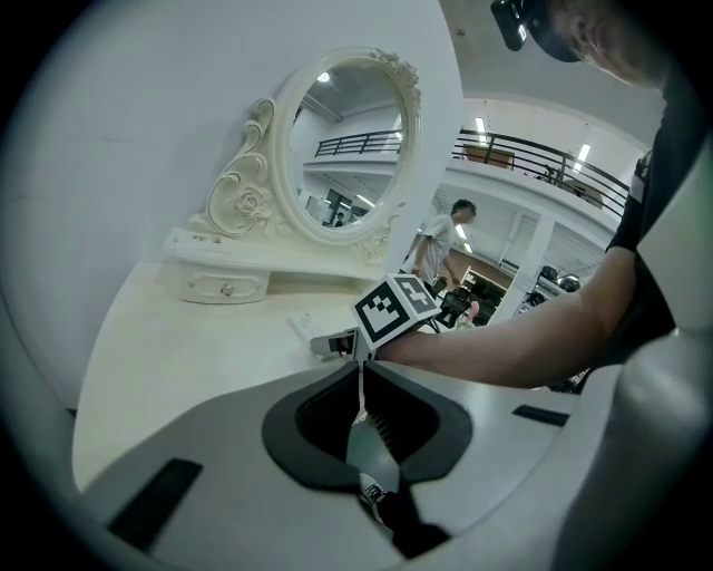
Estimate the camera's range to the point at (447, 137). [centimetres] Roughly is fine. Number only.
71
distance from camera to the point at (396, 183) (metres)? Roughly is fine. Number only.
0.63
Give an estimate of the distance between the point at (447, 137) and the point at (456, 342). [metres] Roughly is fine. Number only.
1.11
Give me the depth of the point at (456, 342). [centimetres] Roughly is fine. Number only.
17
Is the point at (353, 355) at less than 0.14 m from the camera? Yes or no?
No
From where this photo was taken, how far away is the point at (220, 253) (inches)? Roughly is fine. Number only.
10
